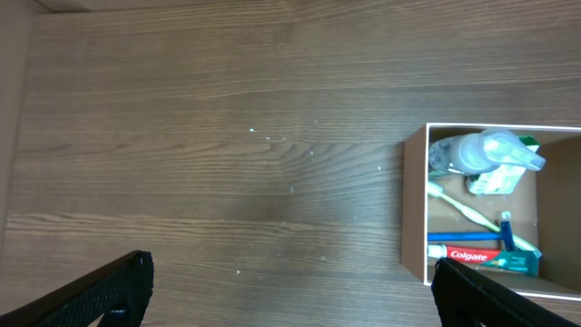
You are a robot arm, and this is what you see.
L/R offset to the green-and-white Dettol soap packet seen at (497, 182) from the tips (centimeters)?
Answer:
Just about 27.5cm to the right.
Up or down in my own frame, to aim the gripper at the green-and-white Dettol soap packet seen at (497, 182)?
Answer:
Go down.
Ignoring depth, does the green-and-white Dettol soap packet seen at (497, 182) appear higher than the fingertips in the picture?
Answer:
Yes.
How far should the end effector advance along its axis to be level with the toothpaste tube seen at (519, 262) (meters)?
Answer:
0.229m along the approach axis.
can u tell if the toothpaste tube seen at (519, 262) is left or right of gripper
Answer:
Easy: right.
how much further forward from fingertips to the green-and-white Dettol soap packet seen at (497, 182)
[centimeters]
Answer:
27.1cm along the approach axis.
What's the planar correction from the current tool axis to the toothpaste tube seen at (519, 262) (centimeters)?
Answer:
You'd move 31.2cm to the right and 22.3cm down.
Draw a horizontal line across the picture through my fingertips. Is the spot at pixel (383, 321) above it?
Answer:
No.
